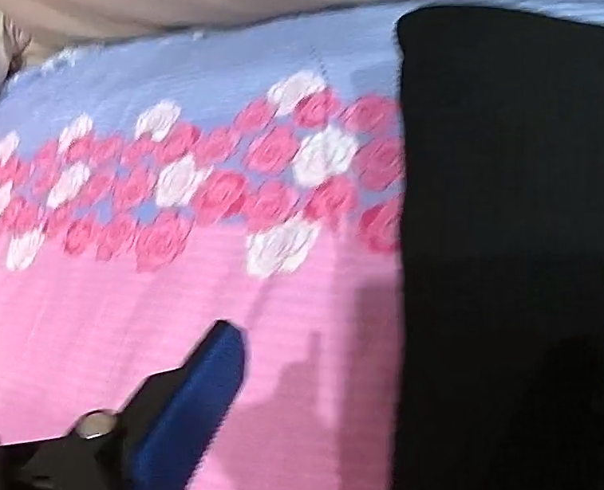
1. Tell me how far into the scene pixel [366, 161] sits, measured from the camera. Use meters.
0.233 m
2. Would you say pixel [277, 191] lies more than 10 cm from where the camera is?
Yep
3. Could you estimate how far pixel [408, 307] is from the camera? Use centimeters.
14.4 cm
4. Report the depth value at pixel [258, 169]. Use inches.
10.1 in
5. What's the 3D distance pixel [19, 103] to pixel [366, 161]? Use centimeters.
40.0 cm
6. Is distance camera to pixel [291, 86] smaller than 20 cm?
Nope
